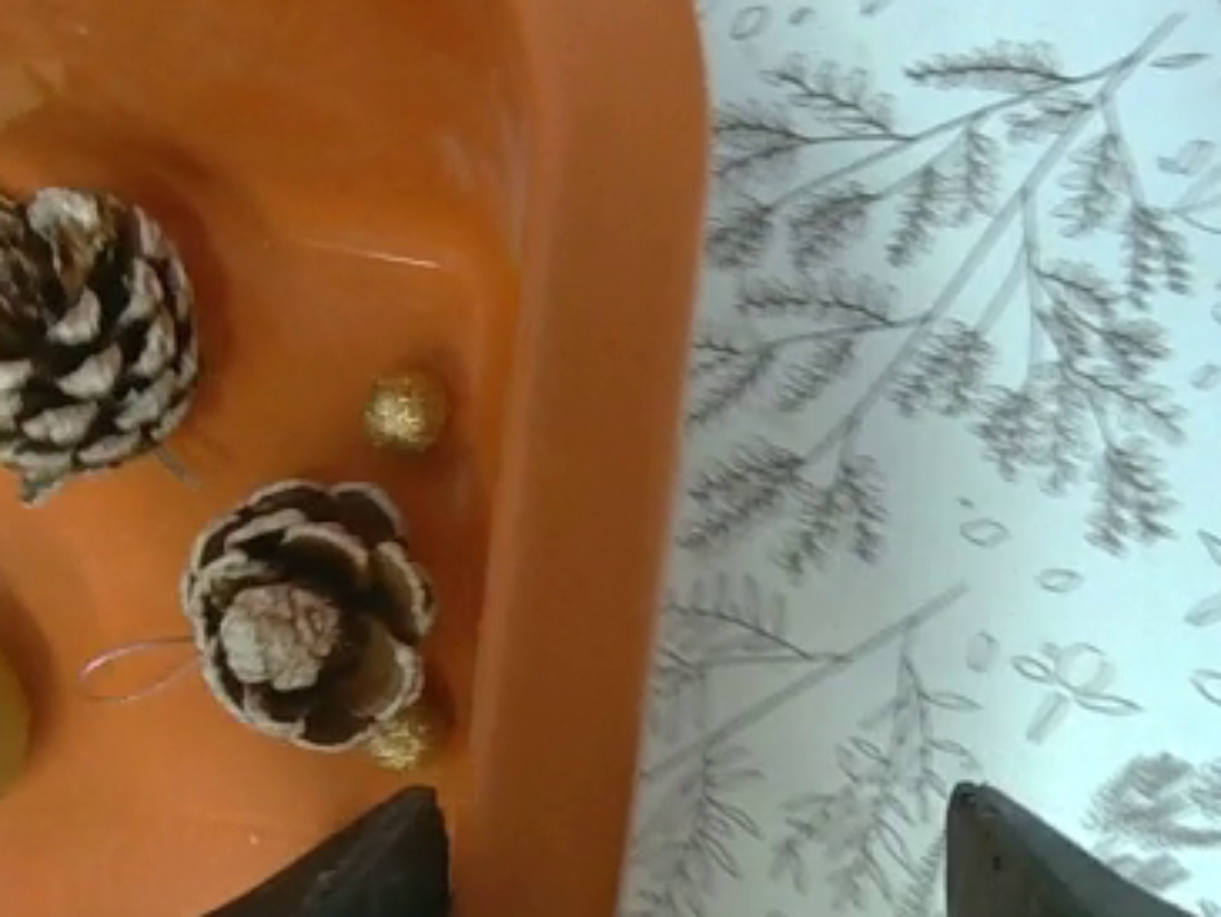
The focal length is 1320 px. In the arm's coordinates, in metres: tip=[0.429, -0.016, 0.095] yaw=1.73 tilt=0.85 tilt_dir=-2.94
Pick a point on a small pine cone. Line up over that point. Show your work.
Small pine cone: pixel (48, 326)
Going straight down, the gripper lands at: (721, 758)
Offset right in the picture: about -0.093 m
Offset up in the picture: about 0.067 m
Picture right, in the arm's axes = (cos(yaw), sin(yaw)) = (cos(1.73), sin(1.73)) = (-0.159, 0.987)
Picture up, in the arm's axes = (-sin(yaw), cos(yaw)) = (-0.987, -0.159)
Move = offset right * picture right + offset up * picture up = -0.093 * (-0.159, 0.987) + 0.067 * (-0.987, -0.159) = (-0.051, -0.102) m
New position = tip + move = (0.429, -0.016) + (-0.051, -0.102) = (0.378, -0.118) m
Distance to move = sqrt((-0.051)^2 + (-0.102)^2) = 0.114 m
Already lined up (within 0.02 m)? 0.114 >= 0.02, so no
